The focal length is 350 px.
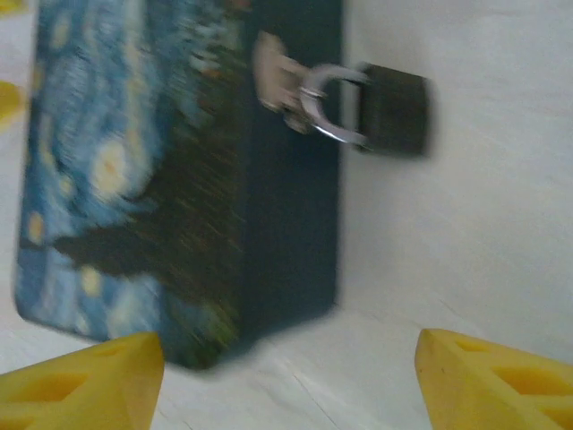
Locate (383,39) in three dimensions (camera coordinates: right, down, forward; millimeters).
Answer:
(44, -77, 152)

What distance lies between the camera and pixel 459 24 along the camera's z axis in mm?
136

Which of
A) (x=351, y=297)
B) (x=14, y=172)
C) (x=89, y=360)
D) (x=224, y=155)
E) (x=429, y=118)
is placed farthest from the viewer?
(x=14, y=172)

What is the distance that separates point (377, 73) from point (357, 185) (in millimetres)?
47

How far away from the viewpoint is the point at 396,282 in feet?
0.465

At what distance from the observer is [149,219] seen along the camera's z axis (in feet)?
0.362

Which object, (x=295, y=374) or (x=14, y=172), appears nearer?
(x=295, y=374)

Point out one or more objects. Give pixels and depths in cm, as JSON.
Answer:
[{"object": "small dark-bodied padlock", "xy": [394, 109], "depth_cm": 12.4}]

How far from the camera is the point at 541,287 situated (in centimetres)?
11.7

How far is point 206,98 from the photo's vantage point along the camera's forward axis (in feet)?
0.331

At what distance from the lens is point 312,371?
0.158 m

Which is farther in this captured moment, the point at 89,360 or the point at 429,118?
the point at 429,118

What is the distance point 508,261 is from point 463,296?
0.064 ft

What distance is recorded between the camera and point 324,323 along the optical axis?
0.157 meters

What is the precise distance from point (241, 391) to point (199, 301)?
0.104 m

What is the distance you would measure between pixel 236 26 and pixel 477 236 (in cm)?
10.8

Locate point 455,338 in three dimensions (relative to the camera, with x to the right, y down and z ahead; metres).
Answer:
(0.041, 0.029, 0.082)

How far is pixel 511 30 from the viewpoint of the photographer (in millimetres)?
127
